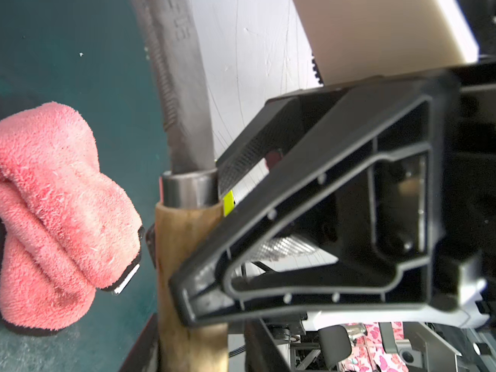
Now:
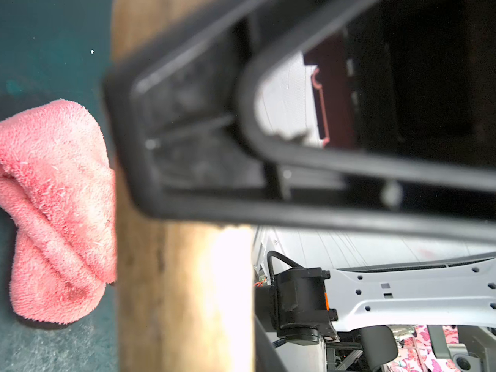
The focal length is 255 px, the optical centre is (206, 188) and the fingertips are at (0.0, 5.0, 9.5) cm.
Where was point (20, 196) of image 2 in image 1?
[15, 200]
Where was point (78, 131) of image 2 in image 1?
[73, 136]
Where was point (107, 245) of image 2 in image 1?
[102, 250]
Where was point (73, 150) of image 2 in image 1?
[71, 155]
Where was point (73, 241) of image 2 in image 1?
[67, 246]
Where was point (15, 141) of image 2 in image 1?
[15, 145]
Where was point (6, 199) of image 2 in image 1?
out of view
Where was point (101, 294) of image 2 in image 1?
[91, 299]
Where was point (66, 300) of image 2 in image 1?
[57, 306]
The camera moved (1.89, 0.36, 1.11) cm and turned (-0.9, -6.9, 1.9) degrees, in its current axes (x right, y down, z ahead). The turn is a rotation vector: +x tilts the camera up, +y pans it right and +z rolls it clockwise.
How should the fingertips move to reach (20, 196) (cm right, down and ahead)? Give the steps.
Same point in image 1: (15, 200)
Lens distortion: small
Without the rotation = (15, 200) rotated by (0.9, 6.9, -1.9) degrees = (60, 201)
Parallax in x = 60 - 20 = 40 px
Pixels from centre = 60 - 206 = -146 px
Depth = (focal length * move right - pixels from centre * move ahead) / parallax = (255 * 1.89 - (-146) * 1.11) / 40 = (481.95 - (-162.06)) / 40 = 644.01 / 40 = 16.1 cm
Right of the camera = (x - centre x) * depth / focal length = (20 - 206) * 16.1 / 255 = -11.7 cm
Down from the camera = (y - centre y) * depth / focal length = (196 - 188) * 16.1 / 255 = 0.5 cm
From the fingertips = (right, down, depth) - fingertips = (-11.7, 0.5, 16.1) - (0.0, 5.0, 9.5) = (-11.7, -4.5, 6.6) cm
Between the fingers? no
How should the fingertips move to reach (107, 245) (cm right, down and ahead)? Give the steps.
Same point in image 1: (102, 250)
Lens distortion: small
Without the rotation = (102, 250) rotated by (0.9, 6.9, -1.9) degrees = (139, 246)
Parallax in x = 139 - 107 = 32 px
Pixels from centre = 139 - 206 = -67 px
Depth = (focal length * move right - pixels from centre * move ahead) / parallax = (255 * 1.89 - (-67) * 1.11) / 32 = (481.95 - (-74.37)) / 32 = 556.32 / 32 = 17.4 cm
Right of the camera ≈ -6.7 cm
Down from the camera ≈ 3.6 cm
From the fingertips = (right, down, depth) - fingertips = (-6.7, 3.6, 17.4) - (0.0, 5.0, 9.5) = (-6.7, -1.4, 7.9) cm
Between the fingers? no
